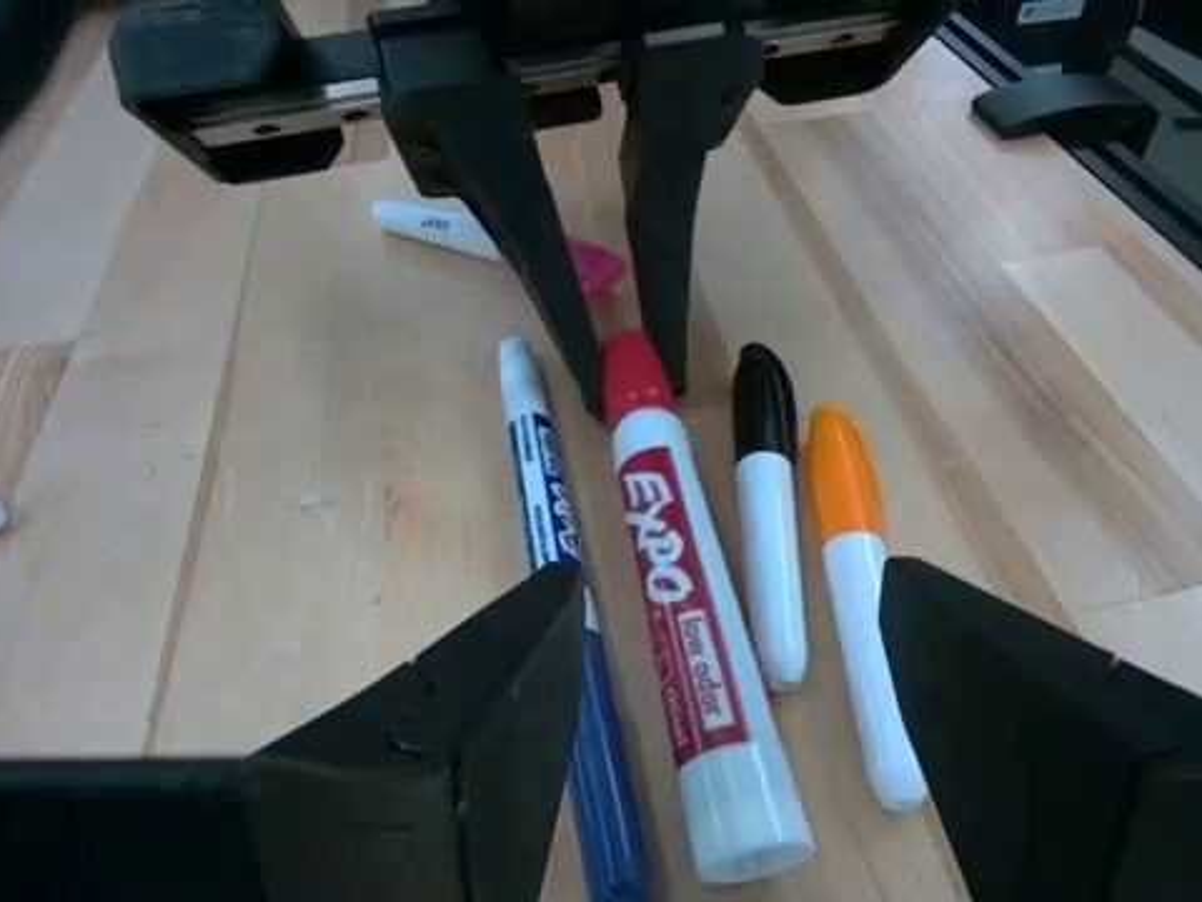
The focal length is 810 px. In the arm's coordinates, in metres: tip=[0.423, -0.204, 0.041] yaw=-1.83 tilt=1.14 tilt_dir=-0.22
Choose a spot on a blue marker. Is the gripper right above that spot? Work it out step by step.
Blue marker: pixel (602, 790)
Going straight down, the gripper lands at: (743, 709)
Gap right in the image ≈ -0.023 m
Gap up in the image ≈ -0.009 m
Image right, in the arm's axes = (cos(yaw), sin(yaw)) = (cos(-1.83), sin(-1.83)) = (-0.256, -0.967)
Image up, in the arm's axes = (-sin(yaw), cos(yaw)) = (0.967, -0.256)
Move = gap right * image right + gap up * image up = -0.023 * (-0.256, -0.967) + (-0.009) * (0.967, -0.256) = (-0.003, 0.025) m
Target = tip + move = (0.423, -0.204) + (-0.003, 0.025) = (0.420, -0.179) m
Distance to move = sqrt((-0.003)^2 + 0.025^2) = 0.025 m
Lined up (within 0.02 m)? 0.025 >= 0.02, so no
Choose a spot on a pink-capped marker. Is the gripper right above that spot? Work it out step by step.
Pink-capped marker: pixel (441, 226)
Going straight down, the gripper lands at: (743, 709)
Gap right in the image ≈ -0.080 m
Gap up in the image ≈ 0.159 m
Image right, in the arm's axes = (cos(yaw), sin(yaw)) = (cos(-1.83), sin(-1.83)) = (-0.256, -0.967)
Image up, in the arm's axes = (-sin(yaw), cos(yaw)) = (0.967, -0.256)
Move = gap right * image right + gap up * image up = -0.080 * (-0.256, -0.967) + 0.159 * (0.967, -0.256) = (0.174, 0.037) m
Target = tip + move = (0.423, -0.204) + (0.174, 0.037) = (0.597, -0.167) m
Distance to move = sqrt(0.174^2 + 0.037^2) = 0.178 m
Lined up (within 0.02 m)? 0.178 >= 0.02, so no
